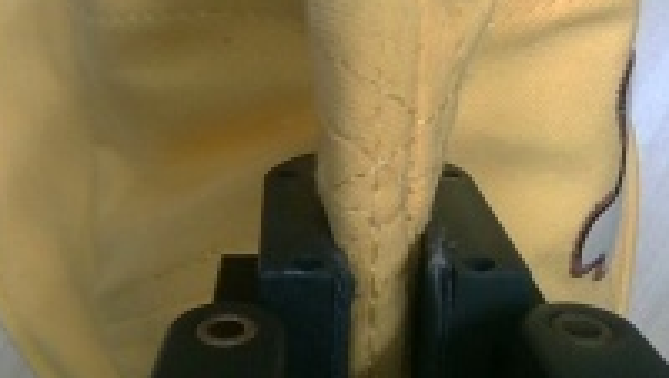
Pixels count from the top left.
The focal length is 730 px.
Query: Need depth of the hat near (x=289, y=45) from the camera. Reply in plain English.
Result: It's roughly 5.1 inches from the lens.
Query: How much farther than the point at (x=165, y=369) is the point at (x=490, y=155) from the camera? Reply in plain English.
Result: Looks like 2.9 inches.
Query: What's the depth of the point at (x=346, y=349) in this frame? Reply in plain English.
Result: Roughly 3.3 inches.
Query: Estimate depth: the point at (x=483, y=162). Reply in plain English.
Result: Maybe 5.6 inches.
Query: Which of the point at (x=663, y=152) or the point at (x=302, y=332) is the shorter distance from the camera? Reply in plain English.
Result: The point at (x=302, y=332) is closest.
